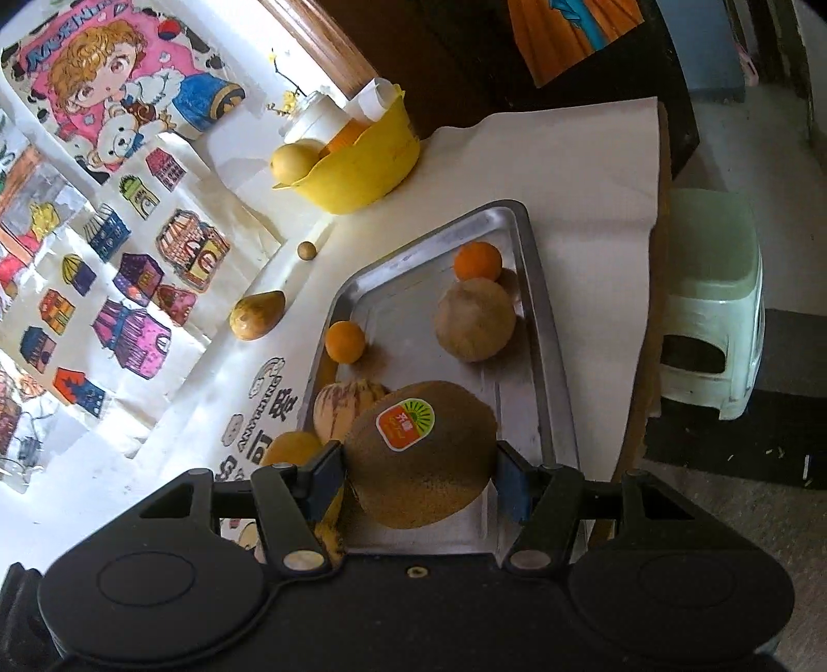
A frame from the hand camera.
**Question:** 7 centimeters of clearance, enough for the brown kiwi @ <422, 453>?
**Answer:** Yep.

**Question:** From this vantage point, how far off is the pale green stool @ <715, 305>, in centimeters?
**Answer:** About 43.1 centimeters.

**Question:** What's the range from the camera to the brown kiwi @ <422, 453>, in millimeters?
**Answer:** About 117 millimeters.

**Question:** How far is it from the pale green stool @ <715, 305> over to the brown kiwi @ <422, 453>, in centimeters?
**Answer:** About 53.9 centimeters.

